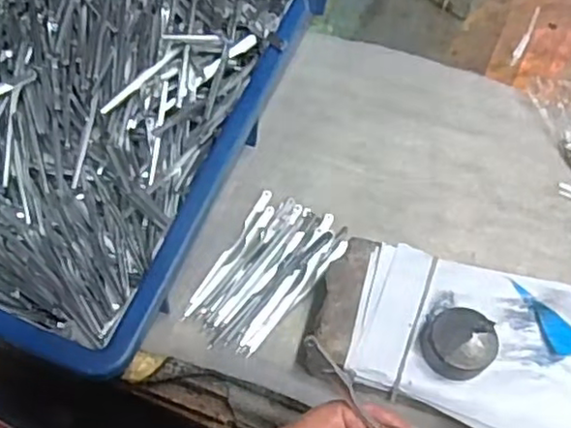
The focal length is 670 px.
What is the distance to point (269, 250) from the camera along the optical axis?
1.532 feet

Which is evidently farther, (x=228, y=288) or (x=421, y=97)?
(x=421, y=97)

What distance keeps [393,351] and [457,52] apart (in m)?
0.283

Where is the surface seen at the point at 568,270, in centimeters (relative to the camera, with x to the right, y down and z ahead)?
(19.3, 4.0, 47.9)

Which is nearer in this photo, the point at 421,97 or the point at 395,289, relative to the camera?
the point at 395,289

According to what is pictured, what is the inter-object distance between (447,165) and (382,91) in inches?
3.09

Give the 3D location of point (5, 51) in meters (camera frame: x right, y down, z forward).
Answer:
(-0.195, -0.112, 0.450)

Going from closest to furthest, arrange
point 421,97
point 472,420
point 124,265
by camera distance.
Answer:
point 472,420, point 124,265, point 421,97

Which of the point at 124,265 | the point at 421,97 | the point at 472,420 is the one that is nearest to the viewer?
the point at 472,420

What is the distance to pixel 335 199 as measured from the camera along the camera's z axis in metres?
0.495

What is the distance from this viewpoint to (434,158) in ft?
1.688

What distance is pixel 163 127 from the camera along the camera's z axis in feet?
1.505

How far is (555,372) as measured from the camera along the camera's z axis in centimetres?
39.8

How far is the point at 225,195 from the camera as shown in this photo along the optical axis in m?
0.488

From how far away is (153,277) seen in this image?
382 mm

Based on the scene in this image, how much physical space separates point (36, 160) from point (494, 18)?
39.1 centimetres

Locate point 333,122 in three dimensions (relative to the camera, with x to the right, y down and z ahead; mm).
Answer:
(35, -70, 525)

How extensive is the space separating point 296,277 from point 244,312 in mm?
43

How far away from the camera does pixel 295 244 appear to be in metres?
0.470

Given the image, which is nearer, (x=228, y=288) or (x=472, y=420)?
(x=472, y=420)

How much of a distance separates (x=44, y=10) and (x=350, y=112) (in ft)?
0.785

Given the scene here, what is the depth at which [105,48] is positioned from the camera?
0.460m

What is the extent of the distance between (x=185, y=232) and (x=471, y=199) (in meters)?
0.222
